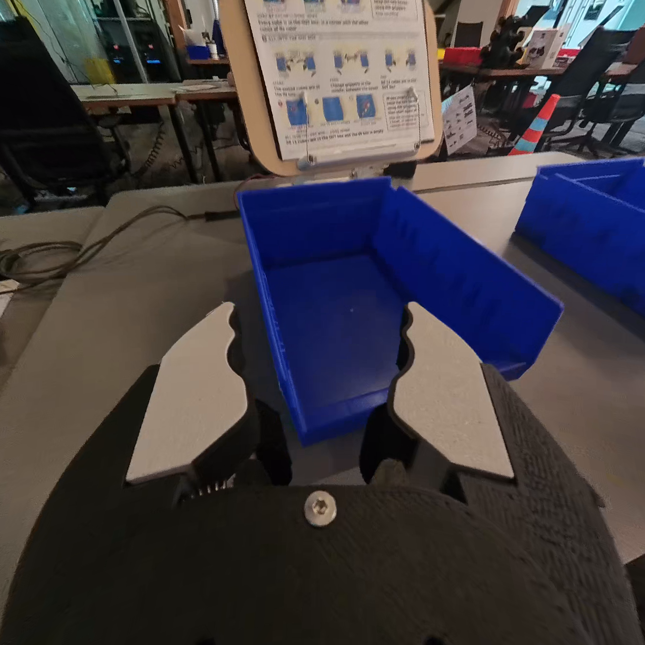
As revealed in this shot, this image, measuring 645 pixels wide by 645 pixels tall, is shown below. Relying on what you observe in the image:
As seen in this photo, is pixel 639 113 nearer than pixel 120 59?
Yes

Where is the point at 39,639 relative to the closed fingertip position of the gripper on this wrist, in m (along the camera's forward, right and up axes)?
(-0.104, -0.040, -0.056)

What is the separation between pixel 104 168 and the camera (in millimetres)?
1581

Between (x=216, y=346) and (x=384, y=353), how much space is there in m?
0.223

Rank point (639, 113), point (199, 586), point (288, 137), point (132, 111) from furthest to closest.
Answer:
point (639, 113)
point (132, 111)
point (288, 137)
point (199, 586)

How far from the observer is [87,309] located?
0.335m

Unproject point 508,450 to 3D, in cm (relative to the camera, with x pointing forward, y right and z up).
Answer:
(6.2, 4.3, -3.0)

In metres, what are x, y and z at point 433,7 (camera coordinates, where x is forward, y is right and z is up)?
(4.660, 1.918, 5.424)

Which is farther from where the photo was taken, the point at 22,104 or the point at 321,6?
the point at 22,104

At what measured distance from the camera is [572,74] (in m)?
2.048

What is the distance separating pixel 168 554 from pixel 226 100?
2.430 m

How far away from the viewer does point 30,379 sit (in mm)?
267

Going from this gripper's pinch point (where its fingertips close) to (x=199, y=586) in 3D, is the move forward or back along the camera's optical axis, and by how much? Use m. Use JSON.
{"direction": "back", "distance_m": 0.103}

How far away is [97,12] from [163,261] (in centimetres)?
668.4

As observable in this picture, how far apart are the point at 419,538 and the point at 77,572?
0.057 metres

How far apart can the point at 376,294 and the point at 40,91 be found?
6.601 ft

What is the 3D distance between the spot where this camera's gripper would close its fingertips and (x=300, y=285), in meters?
0.230

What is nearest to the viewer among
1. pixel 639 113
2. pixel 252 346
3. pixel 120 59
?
pixel 252 346

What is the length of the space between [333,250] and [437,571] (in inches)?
15.91

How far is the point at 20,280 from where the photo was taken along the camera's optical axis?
0.396 m

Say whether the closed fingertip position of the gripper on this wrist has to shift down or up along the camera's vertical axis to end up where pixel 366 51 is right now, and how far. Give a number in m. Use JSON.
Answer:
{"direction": "up", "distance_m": 0.397}

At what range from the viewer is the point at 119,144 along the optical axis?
162.5 cm

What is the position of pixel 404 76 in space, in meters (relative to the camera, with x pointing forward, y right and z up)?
(0.434, 0.132, 0.395)

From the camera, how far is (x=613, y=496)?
20.4cm

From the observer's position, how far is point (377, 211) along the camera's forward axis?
39.8cm

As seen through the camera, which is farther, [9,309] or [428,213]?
[9,309]

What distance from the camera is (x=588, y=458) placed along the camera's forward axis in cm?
22.2
